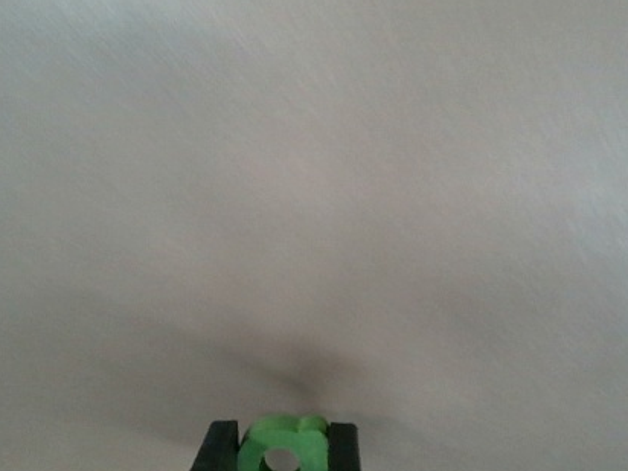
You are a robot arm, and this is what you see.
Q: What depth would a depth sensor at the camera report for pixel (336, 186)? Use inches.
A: Around 6.3 inches.
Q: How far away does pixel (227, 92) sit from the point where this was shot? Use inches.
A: Maybe 6.2 inches.
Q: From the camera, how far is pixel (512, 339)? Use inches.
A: About 6.4 inches from the camera.
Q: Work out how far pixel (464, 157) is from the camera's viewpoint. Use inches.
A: Pixel (464, 157) sits about 6.2 inches away.
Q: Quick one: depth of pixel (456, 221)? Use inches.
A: Maybe 6.3 inches.
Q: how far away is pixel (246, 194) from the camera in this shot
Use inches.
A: Looks like 6.4 inches.
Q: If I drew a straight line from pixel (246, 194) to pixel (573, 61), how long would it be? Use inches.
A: Roughly 3.6 inches in a straight line.
